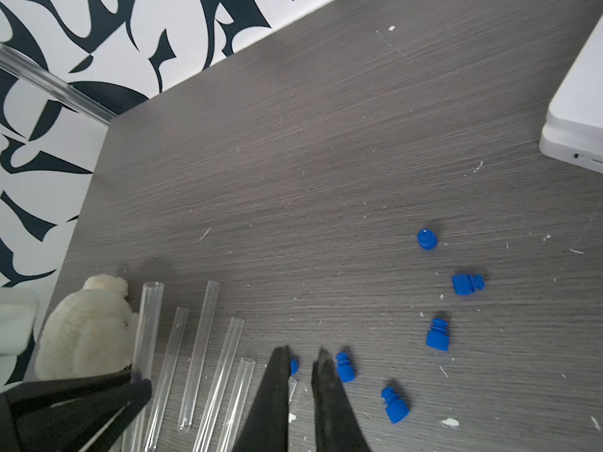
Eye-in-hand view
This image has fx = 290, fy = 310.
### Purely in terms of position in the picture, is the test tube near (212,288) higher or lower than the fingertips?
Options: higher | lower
higher

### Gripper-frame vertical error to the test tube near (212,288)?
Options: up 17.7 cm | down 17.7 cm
down 17.7 cm

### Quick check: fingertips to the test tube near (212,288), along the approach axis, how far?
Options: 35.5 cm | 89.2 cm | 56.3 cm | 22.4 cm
22.4 cm

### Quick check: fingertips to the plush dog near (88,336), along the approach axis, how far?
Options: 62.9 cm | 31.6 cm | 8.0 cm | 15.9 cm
15.9 cm

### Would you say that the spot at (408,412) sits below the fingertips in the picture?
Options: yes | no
yes

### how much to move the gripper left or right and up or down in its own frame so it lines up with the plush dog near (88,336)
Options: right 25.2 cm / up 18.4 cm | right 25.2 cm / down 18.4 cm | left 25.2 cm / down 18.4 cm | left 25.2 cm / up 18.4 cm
left 25.2 cm / down 18.4 cm

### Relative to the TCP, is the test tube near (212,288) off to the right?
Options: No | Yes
No

